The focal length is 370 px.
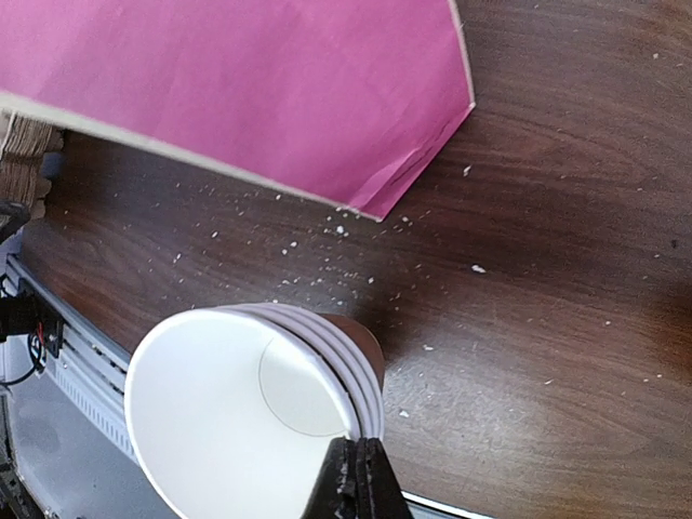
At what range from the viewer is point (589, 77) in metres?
0.212

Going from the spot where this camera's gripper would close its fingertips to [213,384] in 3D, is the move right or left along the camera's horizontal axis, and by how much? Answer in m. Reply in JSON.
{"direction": "left", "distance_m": 0.059}

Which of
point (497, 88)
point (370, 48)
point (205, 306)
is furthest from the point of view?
point (205, 306)

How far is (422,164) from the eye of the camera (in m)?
0.239

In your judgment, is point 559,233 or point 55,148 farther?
point 55,148

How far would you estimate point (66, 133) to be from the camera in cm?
44.2

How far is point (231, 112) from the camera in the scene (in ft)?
0.322

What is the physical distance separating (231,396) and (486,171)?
0.210 metres

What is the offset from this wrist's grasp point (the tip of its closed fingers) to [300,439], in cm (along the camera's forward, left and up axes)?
(6.6, 2.6, -3.2)

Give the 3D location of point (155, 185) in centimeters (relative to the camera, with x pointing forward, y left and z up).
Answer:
(34.7, 20.8, 7.5)

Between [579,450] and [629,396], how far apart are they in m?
0.053

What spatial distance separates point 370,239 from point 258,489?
0.182 m

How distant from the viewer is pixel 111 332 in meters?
0.367

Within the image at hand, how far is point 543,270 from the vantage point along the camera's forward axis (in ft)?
0.730

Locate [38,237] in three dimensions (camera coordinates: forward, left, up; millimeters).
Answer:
(458, 523, 32)

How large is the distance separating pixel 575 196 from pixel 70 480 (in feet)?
2.588

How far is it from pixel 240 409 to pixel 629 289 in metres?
0.250

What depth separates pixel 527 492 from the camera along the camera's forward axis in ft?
0.699

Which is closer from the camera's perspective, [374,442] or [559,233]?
[374,442]

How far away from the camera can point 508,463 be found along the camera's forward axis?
0.220 meters

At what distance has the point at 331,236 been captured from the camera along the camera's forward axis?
0.903ft

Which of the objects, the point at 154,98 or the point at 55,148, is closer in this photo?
the point at 154,98

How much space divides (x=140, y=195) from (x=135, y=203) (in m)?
0.012

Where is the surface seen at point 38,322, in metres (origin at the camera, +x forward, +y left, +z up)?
(0.421, 0.487, -0.104)

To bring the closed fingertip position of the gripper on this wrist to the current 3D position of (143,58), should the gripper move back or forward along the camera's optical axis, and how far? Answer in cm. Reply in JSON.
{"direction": "back", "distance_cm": 2.7}

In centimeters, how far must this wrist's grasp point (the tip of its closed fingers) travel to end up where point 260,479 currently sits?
7.0

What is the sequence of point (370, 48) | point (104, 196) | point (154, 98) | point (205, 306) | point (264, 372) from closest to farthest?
point (154, 98) < point (370, 48) < point (264, 372) < point (205, 306) < point (104, 196)
